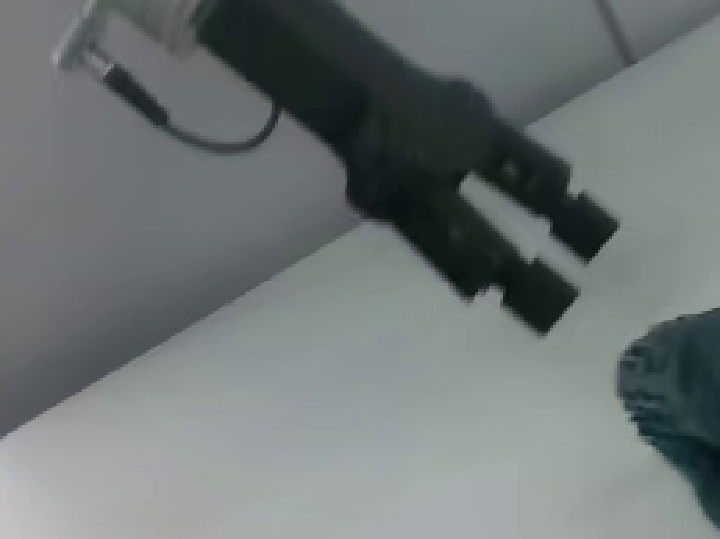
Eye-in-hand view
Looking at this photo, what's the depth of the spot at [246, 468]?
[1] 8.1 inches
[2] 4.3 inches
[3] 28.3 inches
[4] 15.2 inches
3
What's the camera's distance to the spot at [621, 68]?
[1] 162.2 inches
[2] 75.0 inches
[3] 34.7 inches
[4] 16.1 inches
3
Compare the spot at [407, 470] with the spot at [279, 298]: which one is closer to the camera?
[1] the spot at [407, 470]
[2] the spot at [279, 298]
1
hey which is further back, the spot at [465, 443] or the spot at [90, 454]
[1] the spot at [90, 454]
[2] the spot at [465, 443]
1
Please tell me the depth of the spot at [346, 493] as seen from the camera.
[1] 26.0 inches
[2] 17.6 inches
1
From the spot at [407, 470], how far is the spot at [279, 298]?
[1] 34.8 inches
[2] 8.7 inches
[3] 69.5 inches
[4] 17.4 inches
2
